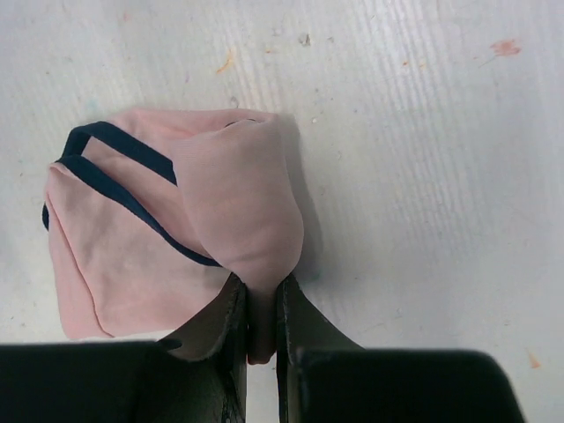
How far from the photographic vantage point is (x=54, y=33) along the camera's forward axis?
0.140 meters

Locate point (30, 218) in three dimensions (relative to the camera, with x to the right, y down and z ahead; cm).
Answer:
(-12.5, 0.2, 16.4)

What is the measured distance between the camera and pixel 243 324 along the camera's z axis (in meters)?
0.102

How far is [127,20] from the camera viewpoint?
0.135 metres

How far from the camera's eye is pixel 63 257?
153 mm

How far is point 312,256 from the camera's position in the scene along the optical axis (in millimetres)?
151

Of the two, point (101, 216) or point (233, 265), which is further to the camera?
point (101, 216)

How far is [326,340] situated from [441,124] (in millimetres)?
96

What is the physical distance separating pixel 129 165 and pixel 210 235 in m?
0.054

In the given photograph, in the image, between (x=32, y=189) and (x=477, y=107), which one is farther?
(x=32, y=189)

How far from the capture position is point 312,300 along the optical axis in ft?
0.513

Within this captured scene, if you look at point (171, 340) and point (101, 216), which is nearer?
point (171, 340)

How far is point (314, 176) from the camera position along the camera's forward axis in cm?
14.1

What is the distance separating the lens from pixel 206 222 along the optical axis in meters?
0.121

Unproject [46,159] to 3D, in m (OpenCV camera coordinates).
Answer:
(-0.110, -0.025, 0.155)

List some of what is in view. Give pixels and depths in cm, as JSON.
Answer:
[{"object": "white table", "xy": [441, 132], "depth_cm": 13.0}, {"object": "pink underwear", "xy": [176, 220], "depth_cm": 14.3}]

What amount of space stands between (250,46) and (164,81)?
38 millimetres
